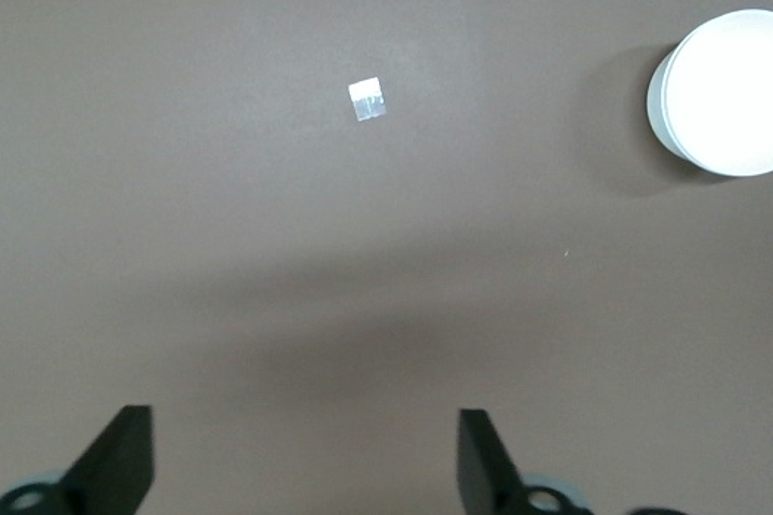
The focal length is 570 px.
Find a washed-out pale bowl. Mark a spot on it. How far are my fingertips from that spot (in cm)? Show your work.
Where the fingertips would meet: at (306, 424), depth ≈ 16.4 cm
Washed-out pale bowl: at (738, 92), depth ≈ 43.7 cm
Forward = object depth − fingertip depth = 43.7 − 16.4 = 27.3 cm
Right of the fingertips ≈ 31.6 cm
Down from the fingertips ≈ -15.2 cm
Distance = √(forward² + right² + down²) = √(27.3² + 31.6² + (-15.2)²) = 44.4 cm
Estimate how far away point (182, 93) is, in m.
0.466
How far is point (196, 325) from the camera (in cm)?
48.8
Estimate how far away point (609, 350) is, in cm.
48.5
